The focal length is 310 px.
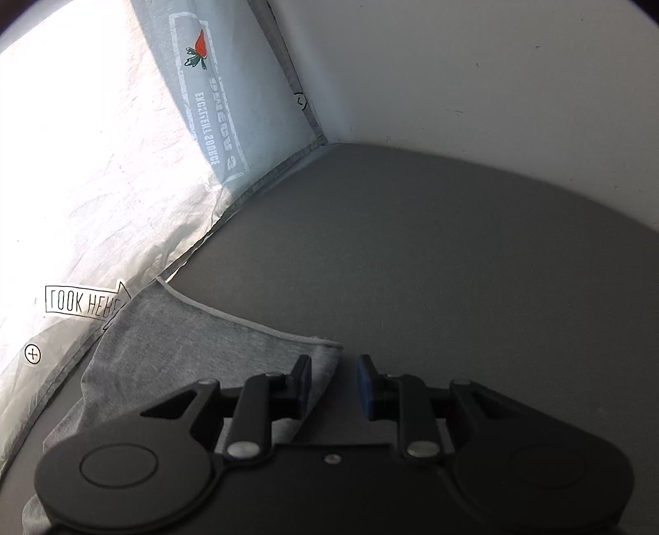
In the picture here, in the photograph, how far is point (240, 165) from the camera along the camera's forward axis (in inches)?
13.60

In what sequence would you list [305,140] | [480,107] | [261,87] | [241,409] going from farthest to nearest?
[305,140], [261,87], [480,107], [241,409]

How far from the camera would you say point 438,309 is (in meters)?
0.185

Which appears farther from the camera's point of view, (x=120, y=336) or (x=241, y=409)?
(x=120, y=336)

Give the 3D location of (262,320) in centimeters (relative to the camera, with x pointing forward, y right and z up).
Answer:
(22.6, -5.6, -2.6)

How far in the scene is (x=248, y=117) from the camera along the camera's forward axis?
32.4 cm

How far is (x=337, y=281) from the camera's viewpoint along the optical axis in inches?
8.96

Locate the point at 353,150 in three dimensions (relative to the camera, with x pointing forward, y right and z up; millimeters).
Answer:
(365, 21, 172)

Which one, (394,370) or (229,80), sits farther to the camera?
(229,80)

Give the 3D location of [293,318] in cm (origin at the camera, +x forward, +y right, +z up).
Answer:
(21.8, -3.1, -2.3)

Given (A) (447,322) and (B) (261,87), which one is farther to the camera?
(B) (261,87)

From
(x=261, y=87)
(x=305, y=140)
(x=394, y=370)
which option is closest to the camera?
(x=394, y=370)

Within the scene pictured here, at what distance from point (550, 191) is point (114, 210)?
44.1cm

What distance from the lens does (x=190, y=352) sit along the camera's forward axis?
0.746ft

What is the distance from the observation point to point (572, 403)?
0.117 metres

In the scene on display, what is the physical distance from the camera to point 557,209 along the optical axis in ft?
0.661

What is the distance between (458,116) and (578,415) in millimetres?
273

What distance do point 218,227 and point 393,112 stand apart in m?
0.244

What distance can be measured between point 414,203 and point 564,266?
0.140 m

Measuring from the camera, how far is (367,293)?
211mm

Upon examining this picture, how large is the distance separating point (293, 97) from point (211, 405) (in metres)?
0.385

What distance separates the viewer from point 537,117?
0.632 ft
